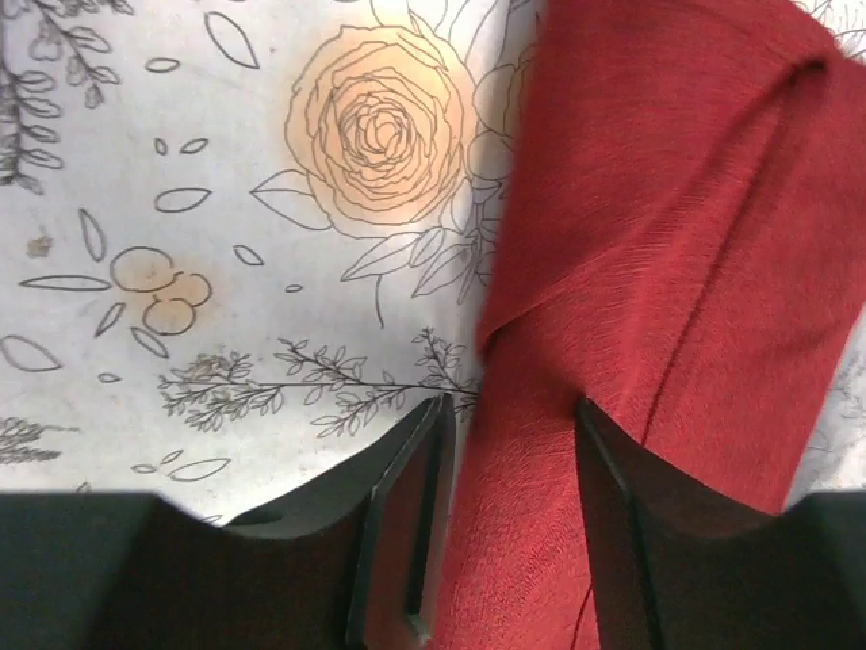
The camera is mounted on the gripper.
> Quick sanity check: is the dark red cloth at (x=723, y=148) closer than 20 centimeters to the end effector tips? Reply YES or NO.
YES
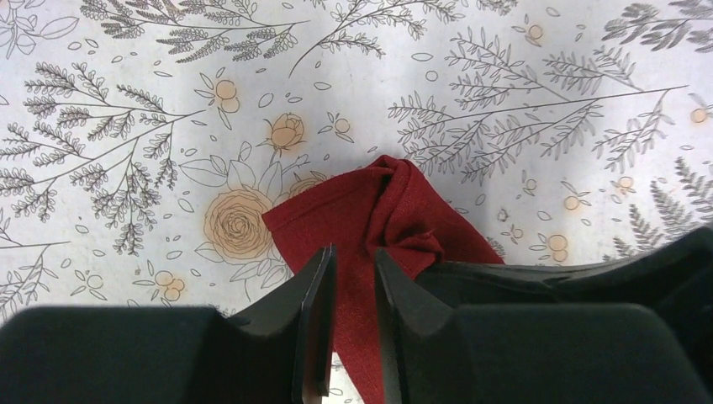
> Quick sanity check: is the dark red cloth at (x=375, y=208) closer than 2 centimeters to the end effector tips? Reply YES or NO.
NO
